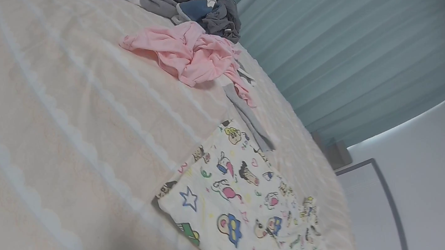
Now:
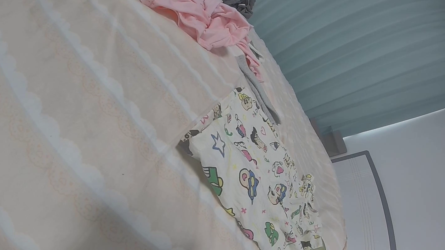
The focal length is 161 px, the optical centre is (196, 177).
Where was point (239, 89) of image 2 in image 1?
[226, 123]
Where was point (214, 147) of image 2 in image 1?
[184, 204]
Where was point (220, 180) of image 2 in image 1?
[195, 233]
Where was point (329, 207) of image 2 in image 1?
[336, 225]
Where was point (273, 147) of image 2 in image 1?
[266, 177]
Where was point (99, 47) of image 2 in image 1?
[74, 107]
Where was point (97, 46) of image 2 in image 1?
[72, 107]
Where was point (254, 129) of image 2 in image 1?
[243, 163]
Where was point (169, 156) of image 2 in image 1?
[144, 213]
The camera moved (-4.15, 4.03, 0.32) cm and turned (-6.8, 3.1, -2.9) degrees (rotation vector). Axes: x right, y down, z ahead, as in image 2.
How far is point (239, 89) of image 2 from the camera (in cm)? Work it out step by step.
In image 1: (226, 123)
Lens distortion: too large to triangulate
Depth ≈ 33.1 cm
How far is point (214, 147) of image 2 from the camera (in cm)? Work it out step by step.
In image 1: (184, 204)
Lens distortion: small
Corrected for the turn = (184, 204) rotated by (6.8, -3.1, 2.9) degrees = (175, 184)
Shift in x = 175 - 214 = -39 px
Pixels from centre = 175 - 196 = -21 px
Depth = (focal length × move right - pixels from centre × move ahead) / shift = (161 × (-4.15) - (-21) × 0.32) / (-39) = (-668.15 - (-6.72)) / (-39) = -661.43 / (-39) = 17.0 cm
